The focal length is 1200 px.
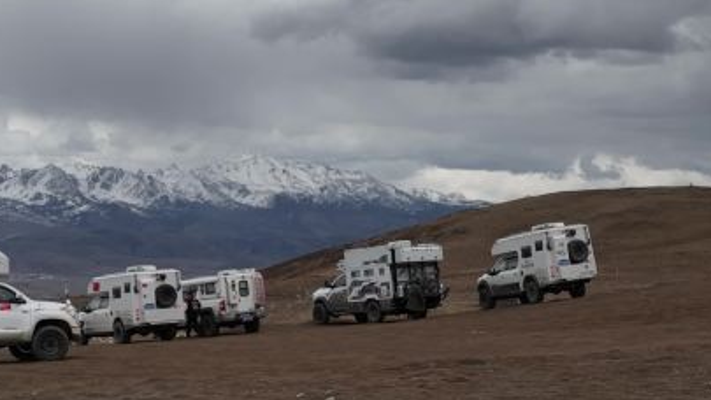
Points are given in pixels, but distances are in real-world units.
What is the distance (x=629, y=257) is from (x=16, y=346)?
42448mm

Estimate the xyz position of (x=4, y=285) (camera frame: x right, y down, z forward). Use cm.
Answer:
(-872, 212, 3048)

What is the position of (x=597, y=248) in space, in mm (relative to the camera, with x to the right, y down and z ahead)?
(14424, 2883, 71066)

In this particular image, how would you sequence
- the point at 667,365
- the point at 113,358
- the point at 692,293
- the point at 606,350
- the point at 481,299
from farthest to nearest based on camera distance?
the point at 481,299 > the point at 692,293 > the point at 113,358 > the point at 606,350 > the point at 667,365

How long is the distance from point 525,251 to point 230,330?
1248cm

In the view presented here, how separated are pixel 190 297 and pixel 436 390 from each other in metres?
25.8

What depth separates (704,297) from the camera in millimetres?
38406

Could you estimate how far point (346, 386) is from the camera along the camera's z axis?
73.4 feet

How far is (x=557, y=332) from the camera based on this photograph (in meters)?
33.9

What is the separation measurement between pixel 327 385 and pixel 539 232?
2461cm

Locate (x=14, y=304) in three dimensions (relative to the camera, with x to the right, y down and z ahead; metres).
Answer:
(-8.38, 2.57, 30.20)

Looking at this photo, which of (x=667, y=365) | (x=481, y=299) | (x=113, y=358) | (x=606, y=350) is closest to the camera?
(x=667, y=365)

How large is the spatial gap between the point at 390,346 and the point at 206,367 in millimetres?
5962

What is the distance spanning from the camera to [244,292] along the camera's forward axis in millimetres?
45525

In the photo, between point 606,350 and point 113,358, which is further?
point 113,358

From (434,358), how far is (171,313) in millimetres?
18570

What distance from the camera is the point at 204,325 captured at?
149ft

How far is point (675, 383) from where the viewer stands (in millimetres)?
20284

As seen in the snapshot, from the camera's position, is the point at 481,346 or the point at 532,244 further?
the point at 532,244

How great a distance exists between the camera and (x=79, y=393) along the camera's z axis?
2322 cm

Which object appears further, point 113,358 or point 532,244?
point 532,244

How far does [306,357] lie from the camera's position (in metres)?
31.3

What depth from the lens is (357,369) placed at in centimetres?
2632
